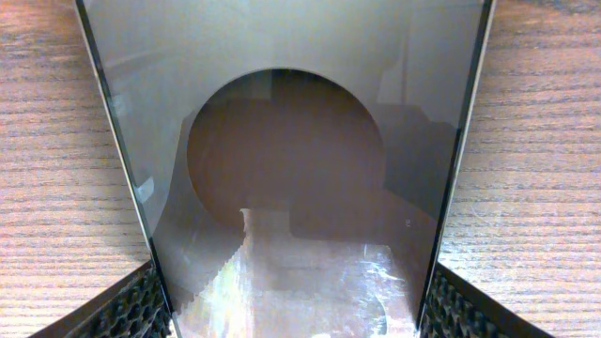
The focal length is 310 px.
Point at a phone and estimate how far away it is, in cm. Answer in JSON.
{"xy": [288, 103], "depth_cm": 6.6}
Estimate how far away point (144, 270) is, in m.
0.082
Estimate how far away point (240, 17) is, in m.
0.059
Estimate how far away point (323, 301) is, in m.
0.087
